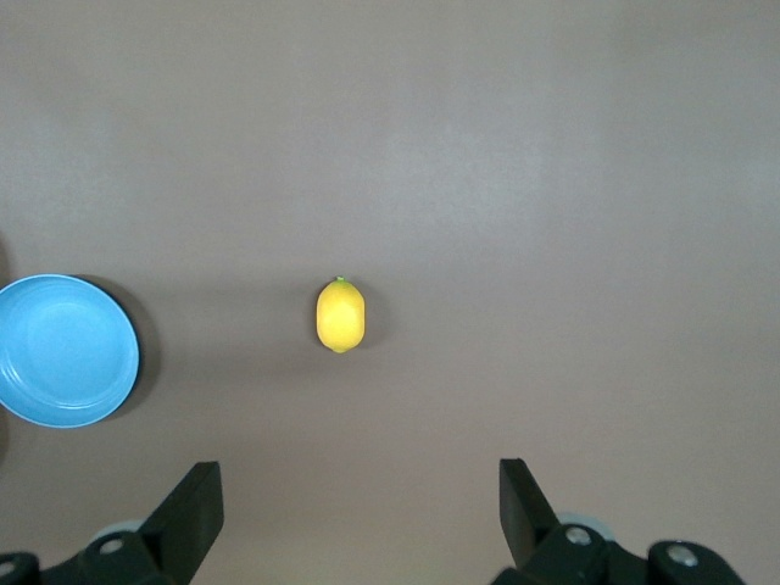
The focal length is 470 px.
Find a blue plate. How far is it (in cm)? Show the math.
Pixel: (68, 344)
Edge pixels: (69, 277), (69, 427)
Size in pixels = 427 - 277 = 150 px
Physical size ≈ 19.2 cm
Depth = focal length * physical size / size in pixels = 470 * 19.2 / 150 = 60.2 cm
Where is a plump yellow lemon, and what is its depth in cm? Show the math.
Pixel: (339, 304)
Edge pixels: (340, 277), (340, 352)
Size in pixels = 352 - 277 = 75 px
Physical size ≈ 9.1 cm
Depth = focal length * physical size / size in pixels = 470 * 9.1 / 75 = 57.0 cm
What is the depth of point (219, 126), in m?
0.576
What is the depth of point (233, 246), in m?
0.596
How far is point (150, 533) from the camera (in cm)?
11.2
